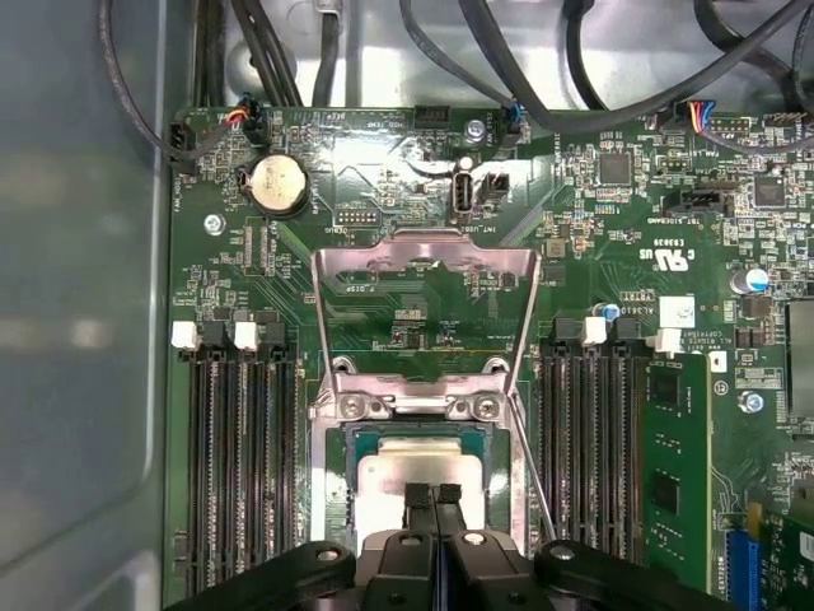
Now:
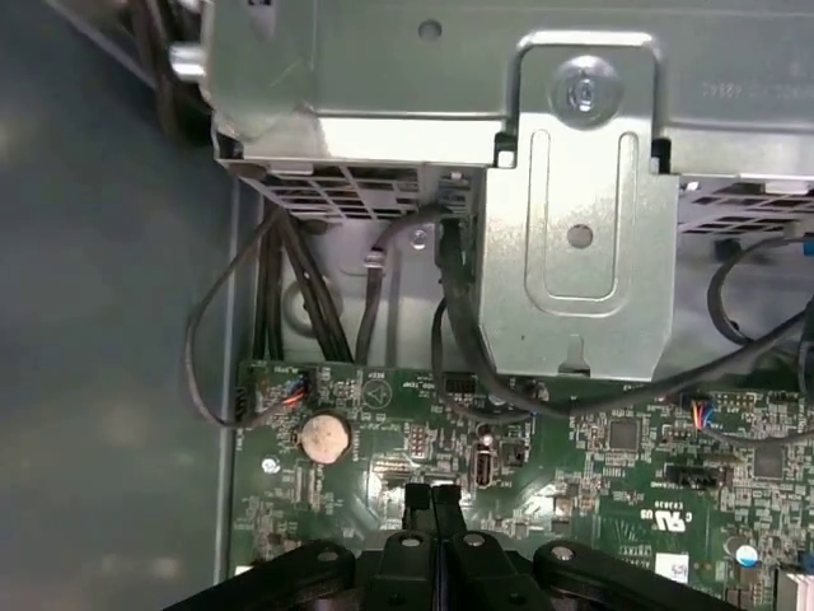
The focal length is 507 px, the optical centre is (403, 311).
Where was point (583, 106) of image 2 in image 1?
out of view
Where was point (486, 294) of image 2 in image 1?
out of view
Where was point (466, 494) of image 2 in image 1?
[444, 243]
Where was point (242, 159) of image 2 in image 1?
out of view
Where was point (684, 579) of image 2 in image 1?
[692, 326]
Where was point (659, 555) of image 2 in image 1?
[663, 299]
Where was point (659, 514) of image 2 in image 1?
[659, 253]
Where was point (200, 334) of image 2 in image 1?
[121, 24]
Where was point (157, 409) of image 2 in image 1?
[59, 46]
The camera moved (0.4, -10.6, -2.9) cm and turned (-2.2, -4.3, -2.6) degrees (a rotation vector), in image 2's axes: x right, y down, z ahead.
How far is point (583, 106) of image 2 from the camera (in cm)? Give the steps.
Match in image 1: out of view, so can't triangulate
Depth by eye ≈ 12.7 cm
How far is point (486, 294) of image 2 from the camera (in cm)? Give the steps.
Match in image 1: out of view, so can't triangulate
Depth by eye ≈ 12.8 cm
